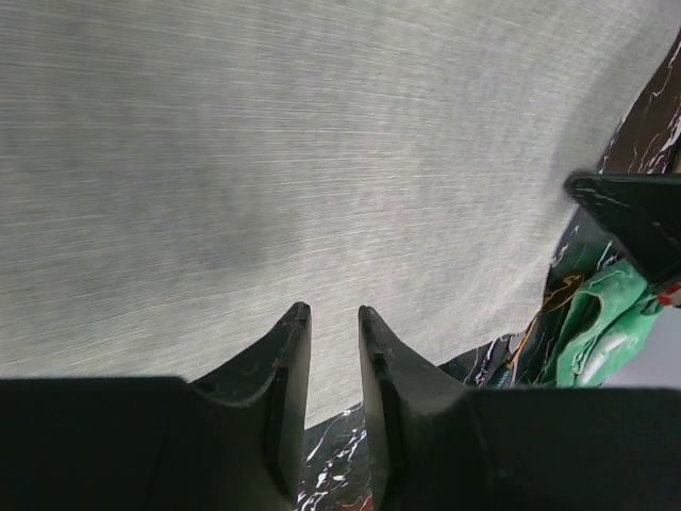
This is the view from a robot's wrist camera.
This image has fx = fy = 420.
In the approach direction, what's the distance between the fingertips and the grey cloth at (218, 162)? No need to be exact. 3 cm in the pointing direction.
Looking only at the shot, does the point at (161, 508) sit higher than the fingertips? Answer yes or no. No.
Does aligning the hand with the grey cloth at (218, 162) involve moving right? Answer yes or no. no
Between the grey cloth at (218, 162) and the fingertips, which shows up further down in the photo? In the photo, the fingertips appear further down.
